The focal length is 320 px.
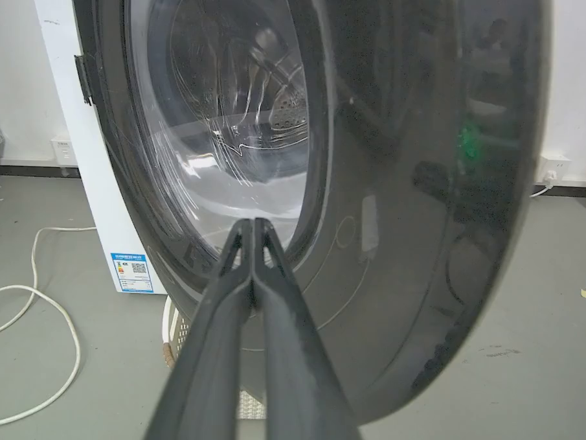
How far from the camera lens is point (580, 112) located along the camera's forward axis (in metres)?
1.04

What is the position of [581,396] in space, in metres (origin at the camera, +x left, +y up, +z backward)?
(-0.530, -0.323, -0.605)

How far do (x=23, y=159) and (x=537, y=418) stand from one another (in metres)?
1.57

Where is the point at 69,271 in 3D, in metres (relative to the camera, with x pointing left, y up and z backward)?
(0.546, -0.127, -0.721)

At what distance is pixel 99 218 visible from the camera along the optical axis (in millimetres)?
533

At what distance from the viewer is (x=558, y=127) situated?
1071mm

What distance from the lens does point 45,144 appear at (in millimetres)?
1010

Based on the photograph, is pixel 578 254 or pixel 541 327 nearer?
pixel 541 327

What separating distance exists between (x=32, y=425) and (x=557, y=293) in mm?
1134

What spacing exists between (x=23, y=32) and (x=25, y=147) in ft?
1.28

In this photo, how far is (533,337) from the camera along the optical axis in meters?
0.71

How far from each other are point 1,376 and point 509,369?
948 millimetres

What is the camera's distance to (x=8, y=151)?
1013mm

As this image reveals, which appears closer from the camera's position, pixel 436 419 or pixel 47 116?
pixel 436 419

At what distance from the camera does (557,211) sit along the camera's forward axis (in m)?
1.14

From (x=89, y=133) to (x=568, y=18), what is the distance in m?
1.23

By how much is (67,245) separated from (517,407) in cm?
105.2

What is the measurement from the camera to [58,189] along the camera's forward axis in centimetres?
101.4

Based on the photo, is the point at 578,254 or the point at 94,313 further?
the point at 578,254

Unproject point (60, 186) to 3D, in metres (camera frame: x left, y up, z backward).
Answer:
(0.820, 0.115, -1.029)

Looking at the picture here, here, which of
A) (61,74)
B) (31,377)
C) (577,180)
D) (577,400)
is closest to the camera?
(61,74)

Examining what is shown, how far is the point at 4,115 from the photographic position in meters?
0.94

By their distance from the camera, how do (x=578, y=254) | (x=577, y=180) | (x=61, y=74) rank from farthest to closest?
1. (x=577, y=180)
2. (x=578, y=254)
3. (x=61, y=74)
